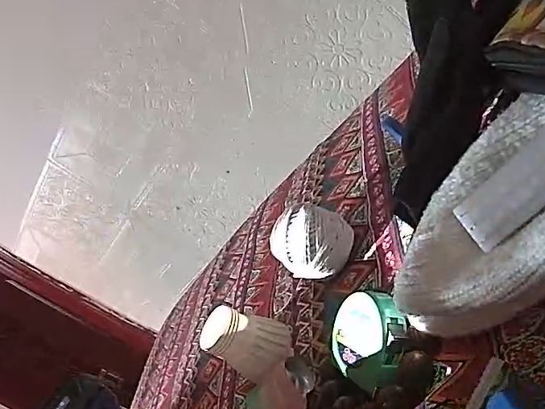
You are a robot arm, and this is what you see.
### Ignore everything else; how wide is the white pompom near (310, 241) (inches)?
2.5 in

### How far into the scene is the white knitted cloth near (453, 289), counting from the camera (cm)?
21.8 cm

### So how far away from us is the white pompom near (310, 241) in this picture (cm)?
38.0 cm

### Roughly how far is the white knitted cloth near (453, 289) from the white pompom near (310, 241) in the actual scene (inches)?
6.9 in

